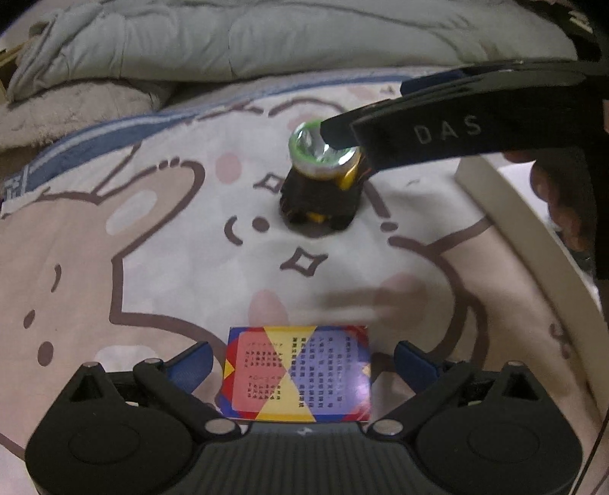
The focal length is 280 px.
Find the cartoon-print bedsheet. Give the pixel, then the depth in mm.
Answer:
[152, 247], 230 mm

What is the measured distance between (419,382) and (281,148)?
26.1 centimetres

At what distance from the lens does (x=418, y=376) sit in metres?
0.112

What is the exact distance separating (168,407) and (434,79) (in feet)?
0.697

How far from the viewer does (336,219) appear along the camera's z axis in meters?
0.230

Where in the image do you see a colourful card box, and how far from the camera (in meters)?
[298,375], 0.158 meters

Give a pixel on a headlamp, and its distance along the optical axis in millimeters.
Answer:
(321, 167), 187 millimeters

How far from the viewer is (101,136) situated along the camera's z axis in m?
0.290

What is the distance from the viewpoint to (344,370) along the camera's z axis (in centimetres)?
15.7

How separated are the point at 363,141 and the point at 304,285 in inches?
4.48

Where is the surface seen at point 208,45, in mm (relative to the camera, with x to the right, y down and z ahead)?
(-160, -392, 337)

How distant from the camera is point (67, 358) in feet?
0.553

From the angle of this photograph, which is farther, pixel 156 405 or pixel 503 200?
pixel 503 200

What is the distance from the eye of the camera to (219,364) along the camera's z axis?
183 mm

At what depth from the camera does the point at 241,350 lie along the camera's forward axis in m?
0.169

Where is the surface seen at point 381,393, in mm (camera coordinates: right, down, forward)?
(49, 72, 162)

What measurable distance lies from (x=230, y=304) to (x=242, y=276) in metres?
0.024

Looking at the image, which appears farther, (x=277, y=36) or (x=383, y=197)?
(x=277, y=36)

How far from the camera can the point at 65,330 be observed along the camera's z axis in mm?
181

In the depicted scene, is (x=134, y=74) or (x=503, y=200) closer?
(x=503, y=200)
